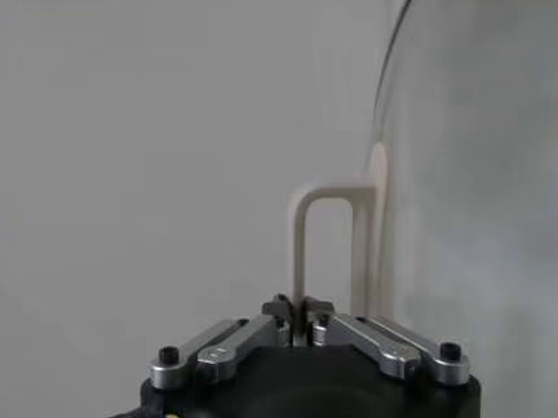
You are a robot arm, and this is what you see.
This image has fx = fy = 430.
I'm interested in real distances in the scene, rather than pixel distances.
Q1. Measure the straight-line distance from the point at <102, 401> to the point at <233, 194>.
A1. 35.3 centimeters

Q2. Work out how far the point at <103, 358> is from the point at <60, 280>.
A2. 12.8 centimeters

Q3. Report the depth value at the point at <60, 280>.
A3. 59.3 centimeters

